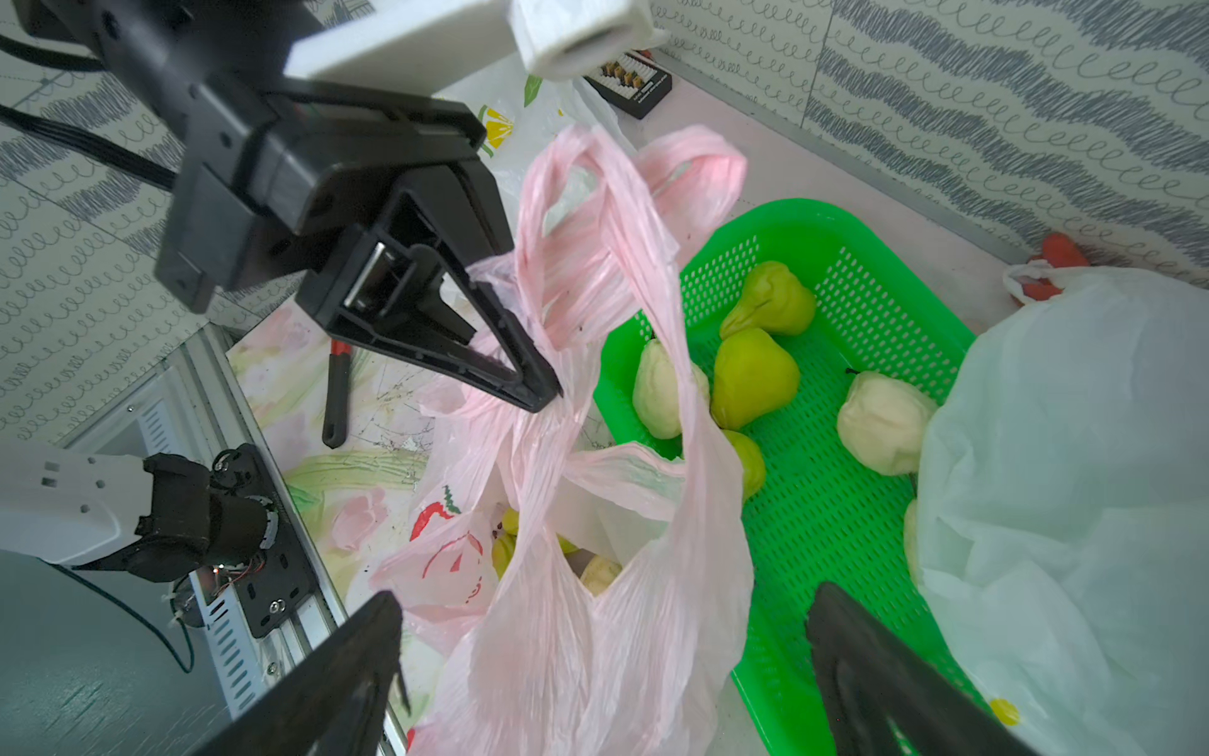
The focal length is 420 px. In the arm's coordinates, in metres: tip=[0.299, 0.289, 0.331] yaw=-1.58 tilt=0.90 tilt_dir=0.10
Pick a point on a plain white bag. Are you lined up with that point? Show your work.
Plain white bag: pixel (1079, 491)
Going straight down, the gripper lands at: (651, 585)
Offset right in the image ≈ 0.259 m
Offset up in the image ≈ 0.050 m
Image right, in the arm's axes = (cos(yaw), sin(yaw)) = (cos(-1.58), sin(-1.58)) = (-0.009, -1.000)
Image up, in the arm's axes = (-sin(yaw), cos(yaw)) = (1.000, -0.009)
Move = offset right · image right + offset up · image up = 0.259 · (-0.009, -1.000) + 0.050 · (1.000, -0.009) = (0.048, -0.259) m
Goal = tip + move = (0.299, 0.289) + (0.048, -0.259) = (0.347, 0.030) m
Length of the move = √(0.048² + (-0.259)²) = 0.263 m
Lined up (within 0.02 m)? 0.263 ≥ 0.02, so no
